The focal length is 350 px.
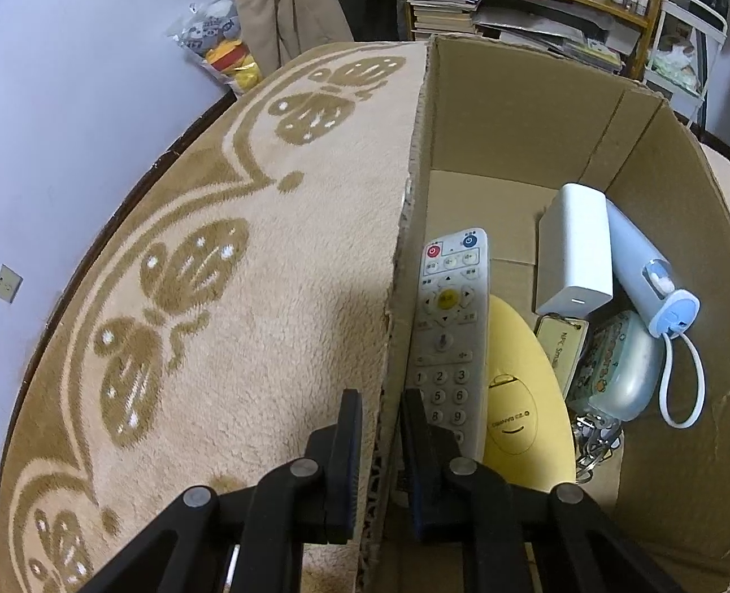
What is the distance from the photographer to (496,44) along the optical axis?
0.442 ft

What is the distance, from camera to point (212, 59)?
2.560 ft

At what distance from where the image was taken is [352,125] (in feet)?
0.96

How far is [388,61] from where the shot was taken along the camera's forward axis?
0.35 m

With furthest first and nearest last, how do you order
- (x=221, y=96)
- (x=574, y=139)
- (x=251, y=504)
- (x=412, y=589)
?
1. (x=221, y=96)
2. (x=574, y=139)
3. (x=412, y=589)
4. (x=251, y=504)

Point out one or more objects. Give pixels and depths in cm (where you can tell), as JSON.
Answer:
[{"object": "cardboard box", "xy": [682, 213]}, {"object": "white power bank", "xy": [576, 251], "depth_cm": 14.5}, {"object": "lilac wall", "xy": [44, 139]}, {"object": "cord", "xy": [701, 382]}, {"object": "yellow oval case", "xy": [524, 400], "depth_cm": 12.9}, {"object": "white remote", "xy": [447, 332], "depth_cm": 15.6}]

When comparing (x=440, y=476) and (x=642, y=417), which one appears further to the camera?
(x=642, y=417)

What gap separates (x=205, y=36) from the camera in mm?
711

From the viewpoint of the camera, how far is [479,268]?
0.16m

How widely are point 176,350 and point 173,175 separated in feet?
0.68

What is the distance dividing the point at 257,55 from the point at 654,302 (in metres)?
1.09

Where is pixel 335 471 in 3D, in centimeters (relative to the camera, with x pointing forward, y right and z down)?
(7.7, -0.8, 4.2)

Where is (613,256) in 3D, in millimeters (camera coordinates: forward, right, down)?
(147, 129, -22)

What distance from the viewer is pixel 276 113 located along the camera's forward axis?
0.33m

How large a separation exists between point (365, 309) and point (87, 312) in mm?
269

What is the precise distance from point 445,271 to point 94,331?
0.29m

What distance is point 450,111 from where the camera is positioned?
0.601 feet

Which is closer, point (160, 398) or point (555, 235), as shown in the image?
point (555, 235)
